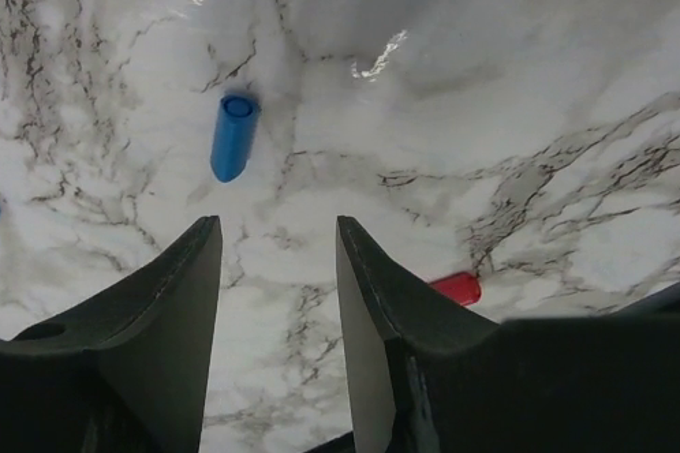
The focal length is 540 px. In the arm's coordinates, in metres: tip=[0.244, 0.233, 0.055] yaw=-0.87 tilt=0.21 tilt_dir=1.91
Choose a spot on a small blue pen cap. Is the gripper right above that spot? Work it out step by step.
Small blue pen cap: at (239, 111)
Going straight down, the gripper lands at: (306, 130)
Offset right in the picture ~ -0.020 m
Offset up in the picture ~ 0.009 m
Picture right, in the arm's axes = (cos(yaw), sin(yaw)) = (cos(-0.87), sin(-0.87)) = (0.645, -0.764)
Picture up, in the arm's axes = (-sin(yaw), cos(yaw)) = (0.764, 0.645)
Move = offset right * picture right + offset up * picture up = -0.020 * (0.645, -0.764) + 0.009 * (0.764, 0.645) = (-0.006, 0.021) m
Target = tip + move = (0.244, 0.233) + (-0.006, 0.021) = (0.238, 0.254) m
Length of the move = sqrt((-0.006)**2 + 0.021**2) = 0.022 m
Lined up (within 0.02 m)? 0.022 >= 0.02, so no
